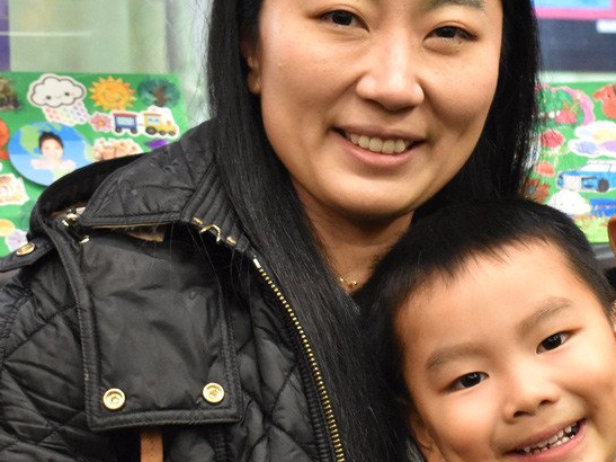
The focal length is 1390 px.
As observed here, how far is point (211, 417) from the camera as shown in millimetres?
1426

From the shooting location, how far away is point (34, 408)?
1393 millimetres

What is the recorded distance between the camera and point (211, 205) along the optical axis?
4.96 feet

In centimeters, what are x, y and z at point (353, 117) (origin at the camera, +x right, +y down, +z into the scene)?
(5, -13, 155)

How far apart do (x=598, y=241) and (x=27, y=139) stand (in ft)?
3.53

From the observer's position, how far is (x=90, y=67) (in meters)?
2.53

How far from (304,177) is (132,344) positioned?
0.30 m

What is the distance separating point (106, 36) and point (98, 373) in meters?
1.27

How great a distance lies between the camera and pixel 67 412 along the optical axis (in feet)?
4.59

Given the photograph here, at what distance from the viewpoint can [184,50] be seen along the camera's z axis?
260 centimetres

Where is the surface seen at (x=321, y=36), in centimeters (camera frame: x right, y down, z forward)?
(2, -21, 153)

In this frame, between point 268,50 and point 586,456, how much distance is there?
1.88 feet

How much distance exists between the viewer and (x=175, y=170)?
1558 millimetres

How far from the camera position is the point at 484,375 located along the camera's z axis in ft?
4.66

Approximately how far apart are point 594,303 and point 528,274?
0.09 meters

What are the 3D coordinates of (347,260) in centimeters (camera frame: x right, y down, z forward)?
(5, 4, 169)

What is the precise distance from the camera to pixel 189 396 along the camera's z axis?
1.43 meters

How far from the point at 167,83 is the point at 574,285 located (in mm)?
1265
